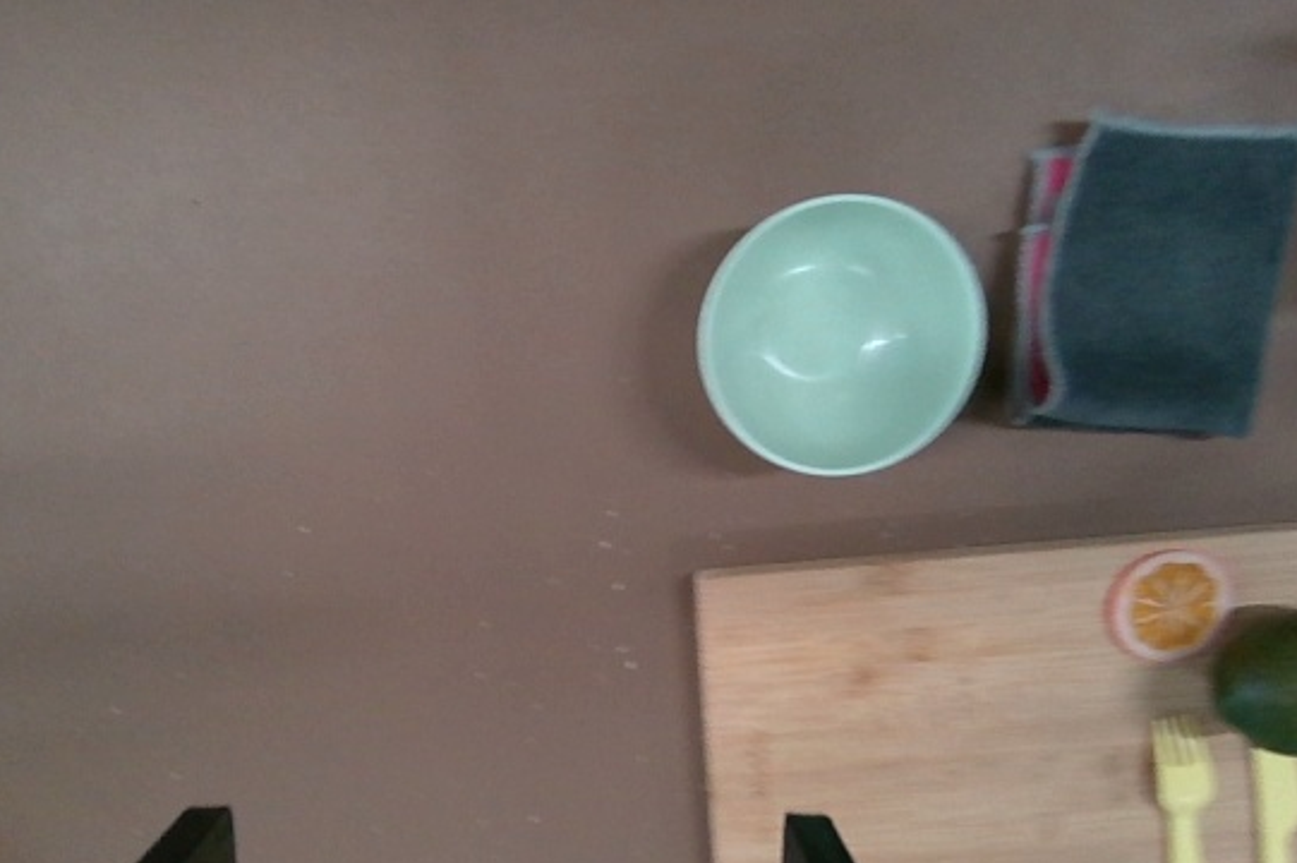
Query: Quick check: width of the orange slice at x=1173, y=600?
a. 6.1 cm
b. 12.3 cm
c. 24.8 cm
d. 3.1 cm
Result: a
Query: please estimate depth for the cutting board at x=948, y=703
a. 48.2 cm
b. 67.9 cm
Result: a
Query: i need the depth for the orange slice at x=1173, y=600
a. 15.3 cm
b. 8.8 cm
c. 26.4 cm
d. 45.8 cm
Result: d
